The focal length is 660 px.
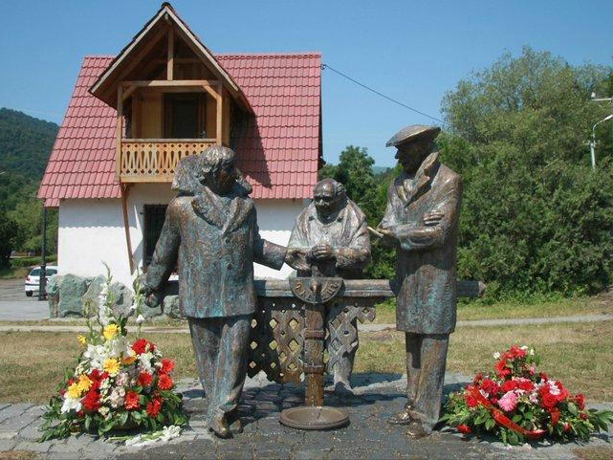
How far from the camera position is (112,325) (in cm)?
526

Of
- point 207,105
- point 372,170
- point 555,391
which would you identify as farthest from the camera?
point 372,170

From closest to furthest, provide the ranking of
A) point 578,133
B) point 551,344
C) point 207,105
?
point 551,344 < point 207,105 < point 578,133

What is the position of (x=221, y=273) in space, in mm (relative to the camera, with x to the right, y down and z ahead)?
(-638, 330, 4969)

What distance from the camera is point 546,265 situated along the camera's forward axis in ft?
54.1

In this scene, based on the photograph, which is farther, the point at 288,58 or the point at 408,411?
the point at 288,58

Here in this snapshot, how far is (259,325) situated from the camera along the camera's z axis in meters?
5.67

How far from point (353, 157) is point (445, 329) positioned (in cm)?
1784

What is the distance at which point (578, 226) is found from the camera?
652 inches

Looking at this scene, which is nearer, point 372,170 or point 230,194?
point 230,194

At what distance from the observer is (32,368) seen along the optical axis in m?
8.52

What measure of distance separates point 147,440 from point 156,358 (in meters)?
0.76

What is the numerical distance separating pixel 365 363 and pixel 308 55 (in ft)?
35.0

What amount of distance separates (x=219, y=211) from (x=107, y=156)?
11.1 metres

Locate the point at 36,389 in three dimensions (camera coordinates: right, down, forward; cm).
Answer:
(-288, 171, 708)

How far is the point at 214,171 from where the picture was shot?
16.5ft

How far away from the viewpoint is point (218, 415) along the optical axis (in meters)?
4.91

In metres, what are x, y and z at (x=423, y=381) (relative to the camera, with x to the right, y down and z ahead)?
(0.87, 1.13, 4.96)

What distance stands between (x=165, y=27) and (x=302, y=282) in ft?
33.7

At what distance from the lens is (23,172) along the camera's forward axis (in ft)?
252

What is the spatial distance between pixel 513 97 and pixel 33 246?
130 feet

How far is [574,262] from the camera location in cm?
1626
